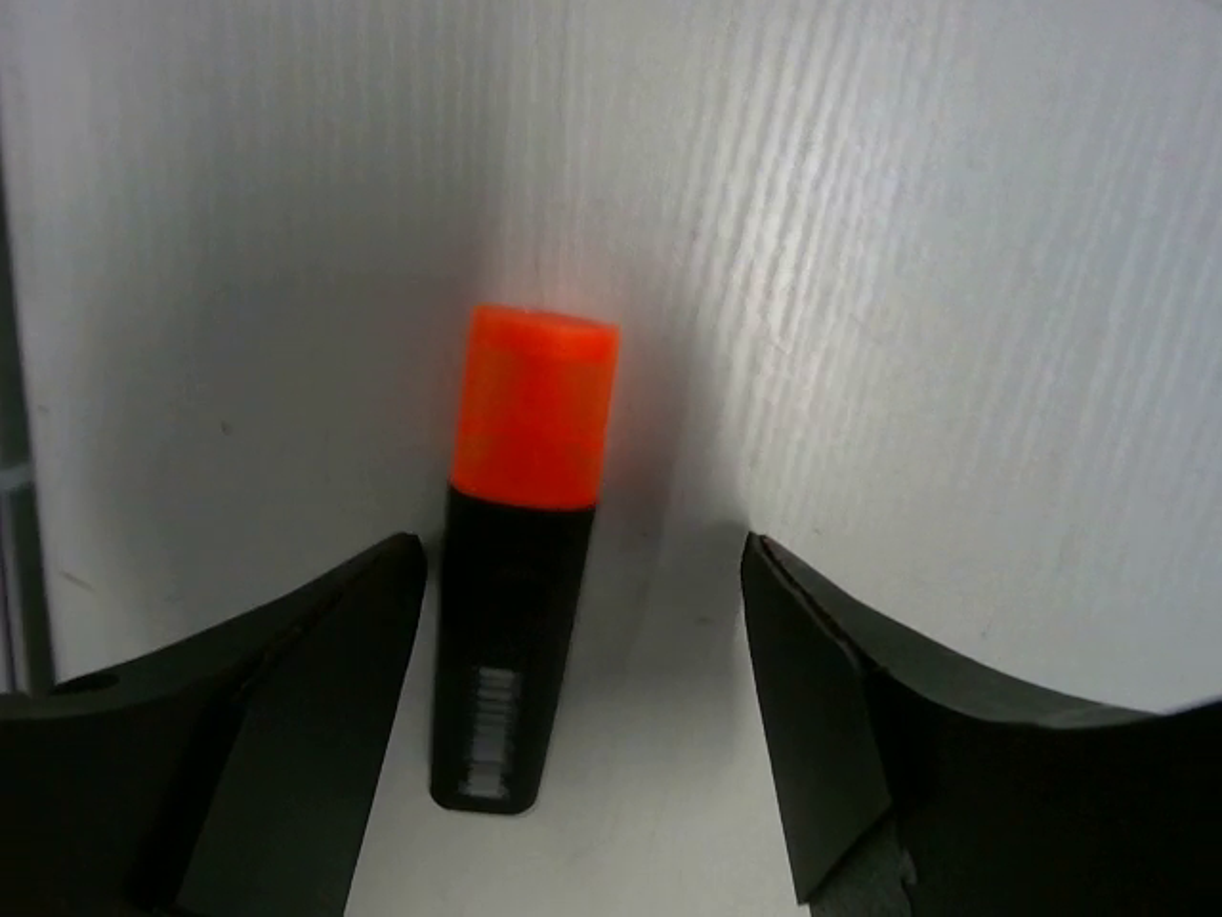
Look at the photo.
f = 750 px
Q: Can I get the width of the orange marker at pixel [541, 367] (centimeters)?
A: 2.5
